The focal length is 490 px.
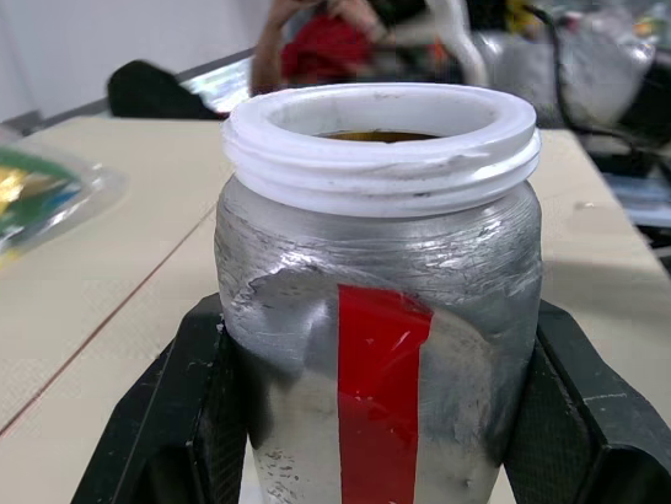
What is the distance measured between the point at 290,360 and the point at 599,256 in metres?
0.34

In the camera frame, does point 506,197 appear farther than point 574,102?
No

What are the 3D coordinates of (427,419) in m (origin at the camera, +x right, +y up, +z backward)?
(0.012, -0.023, -0.066)

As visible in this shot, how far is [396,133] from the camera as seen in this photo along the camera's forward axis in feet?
0.28

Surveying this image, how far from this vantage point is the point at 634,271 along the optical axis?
1.073ft

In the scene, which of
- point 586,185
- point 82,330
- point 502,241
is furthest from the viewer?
point 586,185

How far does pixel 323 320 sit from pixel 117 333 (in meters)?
0.27

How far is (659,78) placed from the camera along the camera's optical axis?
27.9 centimetres

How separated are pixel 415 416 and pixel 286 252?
0.093ft

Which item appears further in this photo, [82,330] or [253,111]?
[82,330]

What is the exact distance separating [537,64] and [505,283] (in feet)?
0.89

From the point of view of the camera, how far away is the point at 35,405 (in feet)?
0.80

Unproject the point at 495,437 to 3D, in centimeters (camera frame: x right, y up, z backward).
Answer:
(2.4, -2.7, -7.2)

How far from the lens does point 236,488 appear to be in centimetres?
7.5

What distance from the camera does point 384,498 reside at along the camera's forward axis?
0.239 feet

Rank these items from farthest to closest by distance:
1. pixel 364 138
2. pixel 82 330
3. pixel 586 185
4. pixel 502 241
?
pixel 586 185 → pixel 82 330 → pixel 364 138 → pixel 502 241

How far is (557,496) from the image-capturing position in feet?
0.21

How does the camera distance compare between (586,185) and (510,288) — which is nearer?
(510,288)

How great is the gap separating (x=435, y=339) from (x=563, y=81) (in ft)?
0.92

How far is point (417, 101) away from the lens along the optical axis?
8.1cm

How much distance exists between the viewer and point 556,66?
0.940ft

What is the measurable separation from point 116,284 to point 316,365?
0.31 metres

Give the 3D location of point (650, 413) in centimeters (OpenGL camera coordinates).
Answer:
(4.0, -2.0, -6.2)
